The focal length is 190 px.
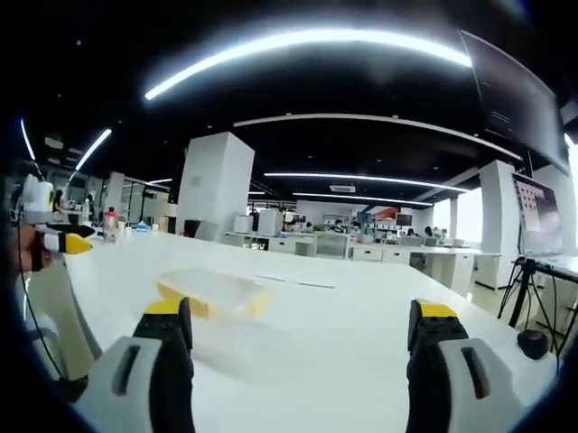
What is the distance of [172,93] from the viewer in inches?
74.55

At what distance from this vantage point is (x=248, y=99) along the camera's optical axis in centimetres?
237.3

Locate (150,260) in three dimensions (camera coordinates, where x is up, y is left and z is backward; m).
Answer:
(-0.161, 0.597, -0.578)

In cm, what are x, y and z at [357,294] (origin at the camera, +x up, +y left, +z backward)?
(-22.5, -17.4, -52.7)

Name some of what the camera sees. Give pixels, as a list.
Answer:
- tripod [518,306]

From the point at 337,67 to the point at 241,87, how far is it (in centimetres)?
131.8

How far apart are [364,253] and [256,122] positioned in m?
2.701

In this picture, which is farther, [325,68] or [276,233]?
[276,233]

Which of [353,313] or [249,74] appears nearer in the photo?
[353,313]

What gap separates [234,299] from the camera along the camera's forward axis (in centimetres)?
24.2

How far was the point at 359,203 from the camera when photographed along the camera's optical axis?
18.039 ft

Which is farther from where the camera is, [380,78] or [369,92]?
[369,92]

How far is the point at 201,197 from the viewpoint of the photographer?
9.980 feet

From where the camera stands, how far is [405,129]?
2704 millimetres

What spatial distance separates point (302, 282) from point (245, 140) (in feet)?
12.380

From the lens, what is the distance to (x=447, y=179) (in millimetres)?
4271

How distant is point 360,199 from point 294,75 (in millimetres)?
4435

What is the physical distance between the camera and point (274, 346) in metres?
0.246
